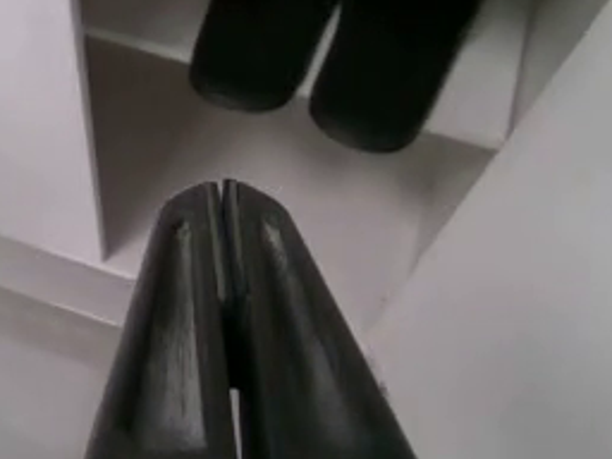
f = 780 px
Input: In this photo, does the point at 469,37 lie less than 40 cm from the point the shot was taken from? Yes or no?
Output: no
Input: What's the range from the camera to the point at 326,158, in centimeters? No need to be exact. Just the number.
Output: 84
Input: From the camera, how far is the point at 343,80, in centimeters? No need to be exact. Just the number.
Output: 57
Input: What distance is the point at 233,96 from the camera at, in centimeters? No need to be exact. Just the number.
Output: 58
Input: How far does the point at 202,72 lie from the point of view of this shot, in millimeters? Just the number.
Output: 571
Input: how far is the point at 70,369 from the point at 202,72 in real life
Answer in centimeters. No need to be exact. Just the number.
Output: 42
